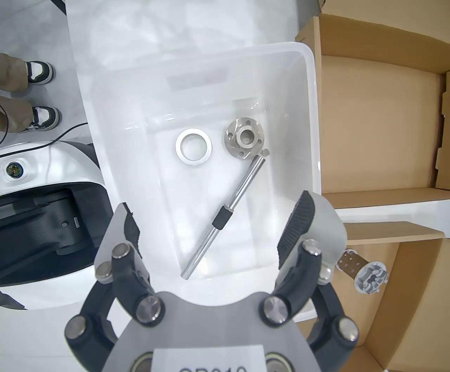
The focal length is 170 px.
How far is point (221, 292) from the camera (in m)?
0.30
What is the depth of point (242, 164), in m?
0.26
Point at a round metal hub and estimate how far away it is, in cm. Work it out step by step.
Position in the image: (244, 136)
Edge pixels: (239, 118), (249, 157)
Size in the image = sqrt((249 - 239)^2 + (157 - 118)^2) = 40 px
Physical size: about 5.7 cm
Distance = focal length * physical size / size in the image = 170 * 5.7 / 40 = 24.2 cm
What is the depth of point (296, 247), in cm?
7.7
